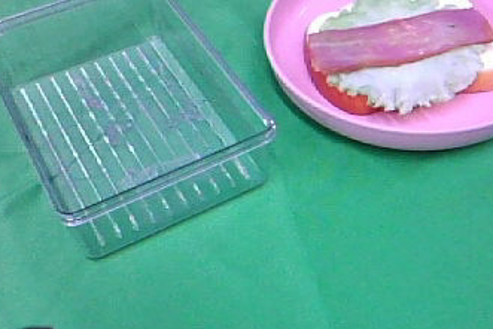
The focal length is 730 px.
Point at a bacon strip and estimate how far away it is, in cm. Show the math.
Location: (398, 42)
Edge pixels: (309, 57), (488, 25)
Apparent size = √((488 - 309)² + (57 - 25)²) = 182 px
True size ≈ 12.6 cm
Depth = focal length × true size / apparent size = 730 × 12.6 / 182 = 50.5 cm
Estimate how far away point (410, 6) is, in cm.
53.6
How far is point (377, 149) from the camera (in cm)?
48.2
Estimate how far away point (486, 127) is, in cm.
45.8
